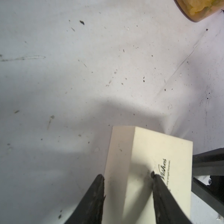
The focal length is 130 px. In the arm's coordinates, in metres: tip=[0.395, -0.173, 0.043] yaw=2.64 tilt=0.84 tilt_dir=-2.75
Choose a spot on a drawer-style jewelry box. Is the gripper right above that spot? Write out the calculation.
Drawer-style jewelry box: at (156, 151)
Where the gripper would land: (129, 181)
Gap right in the image ≈ 0.019 m
Gap up in the image ≈ 0.021 m
Image right, in the arm's axes = (cos(yaw), sin(yaw)) = (cos(2.64), sin(2.64)) = (-0.877, 0.481)
Image up, in the arm's axes = (-sin(yaw), cos(yaw)) = (-0.481, -0.877)
Move = gap right × image right + gap up × image up = 0.019 × (-0.877, 0.481) + 0.021 × (-0.481, -0.877) = (-0.027, -0.009) m
Goal = tip + move = (0.395, -0.173) + (-0.027, -0.009) = (0.368, -0.182) m
Length of the move = √((-0.027)² + (-0.009)²) = 0.028 m
Lined up (within 0.02 m)? 0.028 ≥ 0.02, so no
